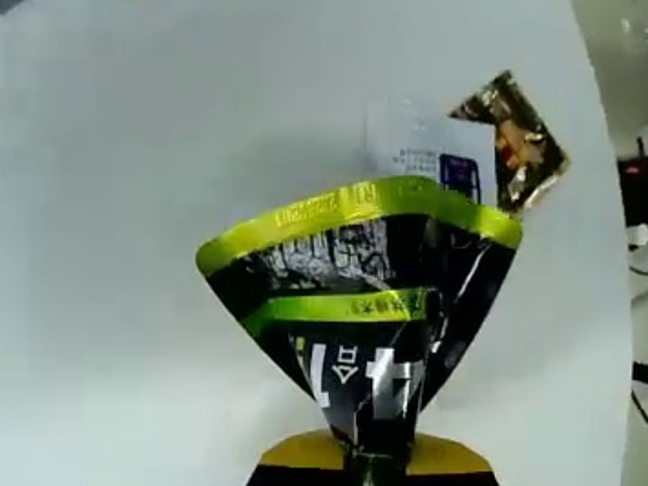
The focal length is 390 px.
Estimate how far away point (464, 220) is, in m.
0.10
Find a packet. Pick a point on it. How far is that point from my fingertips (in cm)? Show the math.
Where the fingertips would meet: pixel (406, 411), depth ≈ 12.8 cm
Packet: pixel (362, 284), depth ≈ 8.7 cm
Ahead = object depth − fingertip depth = 8.7 − 12.8 = -4.1 cm
Right of the fingertips ≈ -1.4 cm
Down from the fingertips ≈ -4.9 cm
Total distance = √(ahead² + right² + down²) = √((-4.1)² + (-1.4)² + (-4.9)²) = 6.5 cm
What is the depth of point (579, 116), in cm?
20.3
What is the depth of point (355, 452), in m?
0.09
